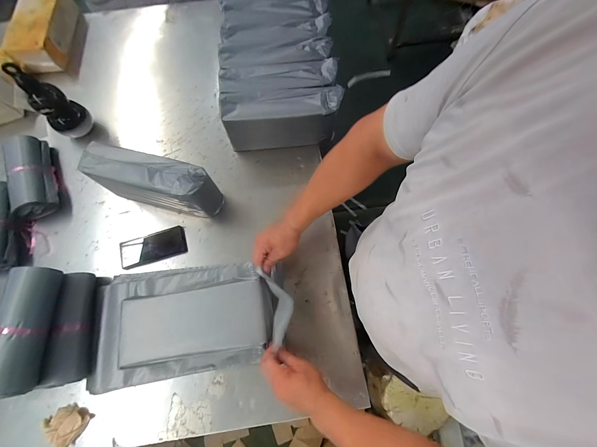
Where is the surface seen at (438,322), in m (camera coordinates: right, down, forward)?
(0.142, 0.100, 0.267)

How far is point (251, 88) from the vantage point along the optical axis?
2.290 feet

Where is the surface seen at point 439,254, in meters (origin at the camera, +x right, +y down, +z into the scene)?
(0.136, 0.030, 0.254)

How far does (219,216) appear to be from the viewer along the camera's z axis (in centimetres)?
73.5

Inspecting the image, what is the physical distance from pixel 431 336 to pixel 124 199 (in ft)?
2.707

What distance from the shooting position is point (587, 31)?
179mm

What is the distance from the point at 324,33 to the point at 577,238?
0.843 m

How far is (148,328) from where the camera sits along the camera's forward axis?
54.6 centimetres

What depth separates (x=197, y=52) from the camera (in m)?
0.959

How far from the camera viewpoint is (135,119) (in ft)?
3.110

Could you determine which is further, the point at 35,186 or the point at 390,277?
the point at 35,186

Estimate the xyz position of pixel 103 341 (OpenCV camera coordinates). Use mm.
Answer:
(-463, 282, 626)

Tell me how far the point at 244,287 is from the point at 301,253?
7.35 inches

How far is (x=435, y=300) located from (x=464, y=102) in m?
0.194

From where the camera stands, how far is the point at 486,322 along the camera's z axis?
0.216 m

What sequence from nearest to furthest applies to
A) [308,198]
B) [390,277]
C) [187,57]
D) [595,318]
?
[595,318], [390,277], [308,198], [187,57]

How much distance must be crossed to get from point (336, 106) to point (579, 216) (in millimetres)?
593

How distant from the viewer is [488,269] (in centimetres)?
21.0

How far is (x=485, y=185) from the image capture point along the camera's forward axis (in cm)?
21.2

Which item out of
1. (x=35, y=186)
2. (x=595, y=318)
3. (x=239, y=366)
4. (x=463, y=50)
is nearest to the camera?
(x=595, y=318)

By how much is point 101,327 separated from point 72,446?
0.238 meters

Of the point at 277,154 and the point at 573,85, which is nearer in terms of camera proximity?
the point at 573,85

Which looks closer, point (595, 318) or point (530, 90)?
point (595, 318)
